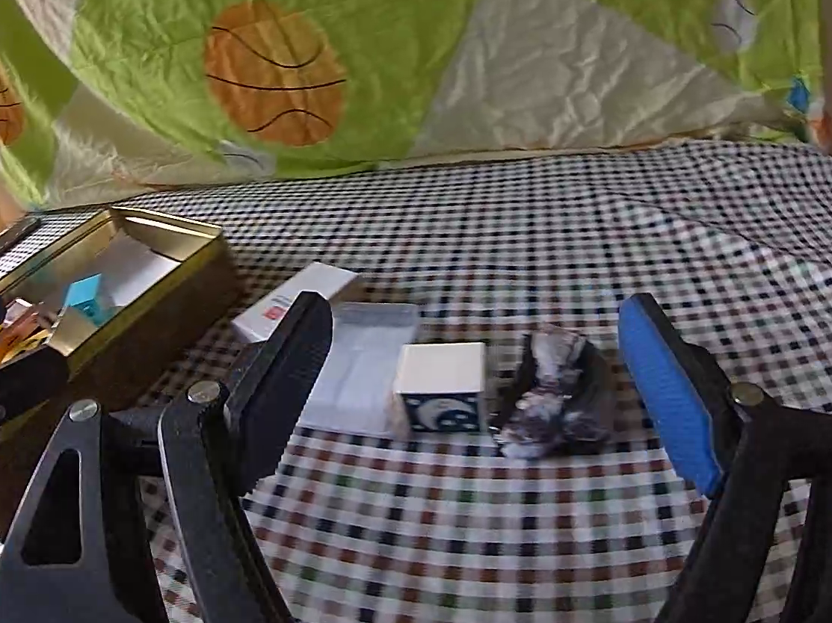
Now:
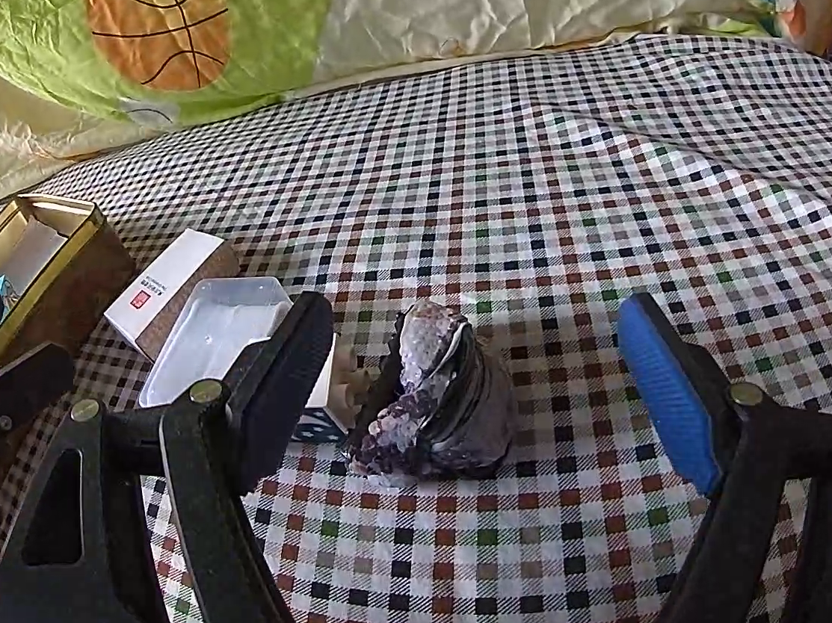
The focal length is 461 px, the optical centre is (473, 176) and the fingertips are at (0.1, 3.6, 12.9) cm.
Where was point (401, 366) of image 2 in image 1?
[537, 365]
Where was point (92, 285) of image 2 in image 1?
[204, 299]
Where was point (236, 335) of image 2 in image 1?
[382, 347]
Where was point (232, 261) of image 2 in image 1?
[358, 293]
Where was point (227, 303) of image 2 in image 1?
[371, 323]
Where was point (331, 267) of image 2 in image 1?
[450, 305]
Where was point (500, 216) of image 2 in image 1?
[588, 276]
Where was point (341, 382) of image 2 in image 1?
[489, 379]
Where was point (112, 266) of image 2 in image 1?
[227, 286]
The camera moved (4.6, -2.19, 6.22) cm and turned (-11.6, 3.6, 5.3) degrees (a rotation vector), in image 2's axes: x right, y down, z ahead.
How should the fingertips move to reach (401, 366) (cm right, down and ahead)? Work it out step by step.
Match in image 1: (537, 365)
Lens distortion: too large to triangulate
Depth ≈ 14.3 cm
Right of the camera ≈ -2.4 cm
Down from the camera ≈ 6.3 cm
From the fingertips = (right, down, depth) - fingertips = (-2.4, 6.3, 14.3) - (0.1, 3.6, 12.9) = (-2.5, 2.7, 1.4) cm
Is that point where the fingertips would close? no
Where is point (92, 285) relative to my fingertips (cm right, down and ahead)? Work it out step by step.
Match in image 1: (204, 299)
Lens distortion: too large to triangulate
Depth ≈ 20.6 cm
Right of the camera ≈ -23.6 cm
Down from the camera ≈ 6.8 cm
From the fingertips = (right, down, depth) - fingertips = (-23.6, 6.8, 20.6) - (0.1, 3.6, 12.9) = (-23.7, 3.2, 7.7) cm
Is that point where the fingertips would close? no
